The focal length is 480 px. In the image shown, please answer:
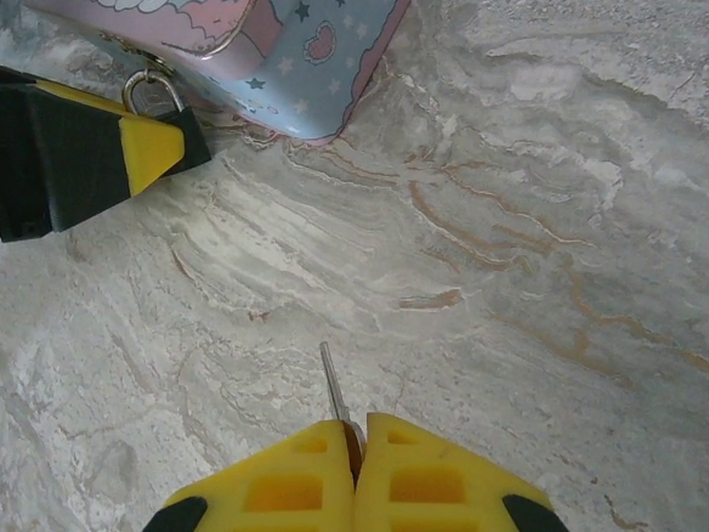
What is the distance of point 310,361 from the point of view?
0.647ft

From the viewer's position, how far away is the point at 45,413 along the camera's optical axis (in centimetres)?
27.0

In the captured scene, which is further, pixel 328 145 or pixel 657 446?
pixel 328 145

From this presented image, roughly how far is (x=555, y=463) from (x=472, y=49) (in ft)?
0.523

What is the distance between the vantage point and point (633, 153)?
0.520 ft

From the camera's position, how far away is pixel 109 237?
279 mm

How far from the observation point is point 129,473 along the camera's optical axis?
0.230m

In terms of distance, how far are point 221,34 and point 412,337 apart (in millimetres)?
125

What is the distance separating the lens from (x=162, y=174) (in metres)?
0.249

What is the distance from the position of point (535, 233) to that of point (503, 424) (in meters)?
0.066

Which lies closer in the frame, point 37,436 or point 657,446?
point 657,446

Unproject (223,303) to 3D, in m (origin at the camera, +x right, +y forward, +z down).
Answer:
(-0.063, 0.226, 0.018)

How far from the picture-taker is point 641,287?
5.85 inches

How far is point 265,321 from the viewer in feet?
0.698

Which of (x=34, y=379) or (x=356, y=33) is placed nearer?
(x=356, y=33)

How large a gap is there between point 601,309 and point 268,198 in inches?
5.90

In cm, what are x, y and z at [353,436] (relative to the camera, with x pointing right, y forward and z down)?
(0.0, 8.3, 3.0)
